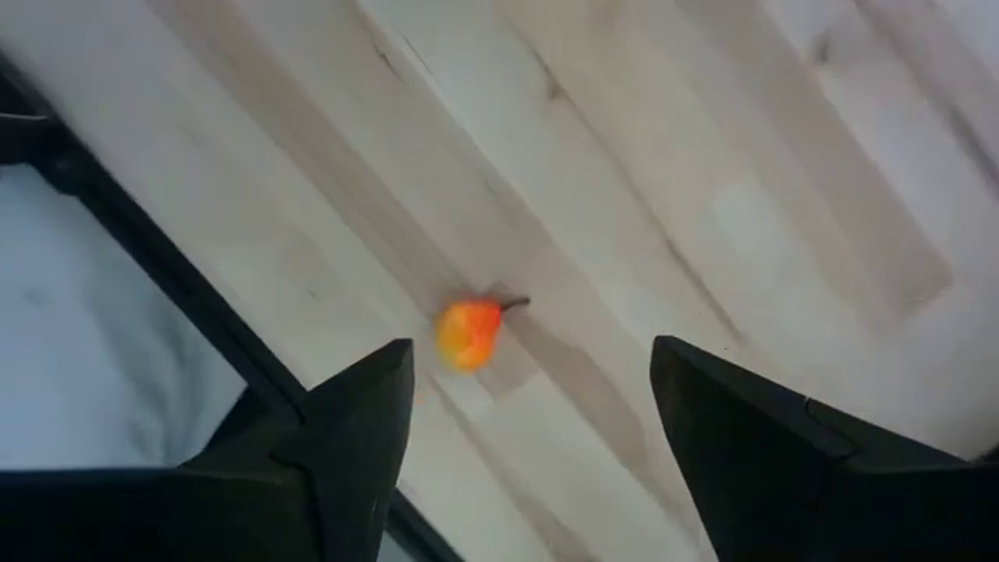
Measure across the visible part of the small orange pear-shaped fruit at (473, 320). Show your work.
Real size ≈ 2.7 cm
Endpoints: (447, 303), (495, 336)
Size in the image = √((495 − 447)² + (336 − 303)²) = 58 px
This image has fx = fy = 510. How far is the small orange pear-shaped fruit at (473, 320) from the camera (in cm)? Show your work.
Distance = focal length × real size / size in the image = 510 × 2.7 / 58 = 23.7 cm
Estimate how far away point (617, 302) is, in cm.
24.2
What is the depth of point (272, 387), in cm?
25.2
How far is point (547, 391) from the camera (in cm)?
25.0
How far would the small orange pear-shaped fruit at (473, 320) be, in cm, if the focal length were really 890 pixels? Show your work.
Distance = focal length × real size / size in the image = 890 × 2.7 / 58 = 41.4 cm
